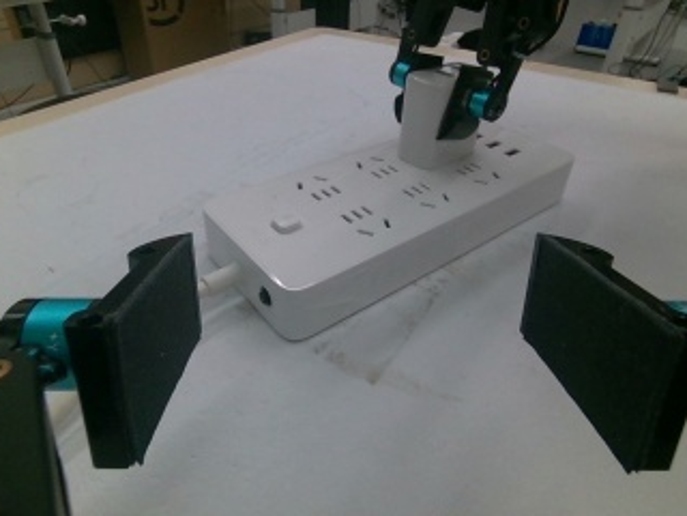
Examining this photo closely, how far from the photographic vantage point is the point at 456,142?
0.904 ft

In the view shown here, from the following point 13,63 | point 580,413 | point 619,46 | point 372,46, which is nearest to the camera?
point 580,413

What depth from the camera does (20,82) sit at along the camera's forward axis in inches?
61.85

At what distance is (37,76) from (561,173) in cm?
190.4

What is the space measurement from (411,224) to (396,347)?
60mm

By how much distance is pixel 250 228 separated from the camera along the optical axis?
0.711ft

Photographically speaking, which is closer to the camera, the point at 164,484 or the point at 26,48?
the point at 164,484

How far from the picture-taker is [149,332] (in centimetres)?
8.0

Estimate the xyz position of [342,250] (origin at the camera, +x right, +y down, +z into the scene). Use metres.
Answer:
(-0.001, -0.003, 0.207)

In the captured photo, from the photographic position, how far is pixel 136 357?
2.93 inches

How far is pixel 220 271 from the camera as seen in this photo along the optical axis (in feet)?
0.688

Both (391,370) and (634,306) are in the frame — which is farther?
(391,370)

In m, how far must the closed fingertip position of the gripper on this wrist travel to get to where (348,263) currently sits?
0.087

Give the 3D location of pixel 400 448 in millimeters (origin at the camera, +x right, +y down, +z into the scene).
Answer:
(20, 67, 166)

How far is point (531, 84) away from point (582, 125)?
10.9cm

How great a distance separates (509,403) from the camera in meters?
0.183

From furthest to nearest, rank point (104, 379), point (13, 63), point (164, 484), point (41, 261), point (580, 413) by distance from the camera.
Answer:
point (13, 63) > point (41, 261) > point (580, 413) > point (164, 484) > point (104, 379)

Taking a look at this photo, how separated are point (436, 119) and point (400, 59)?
50mm

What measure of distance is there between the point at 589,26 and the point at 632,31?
2.112 feet

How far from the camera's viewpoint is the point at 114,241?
25.5 centimetres

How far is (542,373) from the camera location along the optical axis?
0.196 metres

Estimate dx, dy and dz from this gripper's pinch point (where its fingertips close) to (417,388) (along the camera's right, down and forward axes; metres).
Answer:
(0.025, 0.044, 0.073)

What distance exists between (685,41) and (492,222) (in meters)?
3.753

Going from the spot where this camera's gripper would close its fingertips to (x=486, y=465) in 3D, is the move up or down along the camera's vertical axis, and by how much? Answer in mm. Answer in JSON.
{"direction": "down", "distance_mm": 64}

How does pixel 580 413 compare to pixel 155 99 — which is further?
pixel 155 99

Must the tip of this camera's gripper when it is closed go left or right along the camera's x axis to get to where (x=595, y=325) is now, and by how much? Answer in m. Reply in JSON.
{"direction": "right", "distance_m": 0.042}

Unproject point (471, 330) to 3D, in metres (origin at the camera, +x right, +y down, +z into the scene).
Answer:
(0.057, 0.032, 0.213)
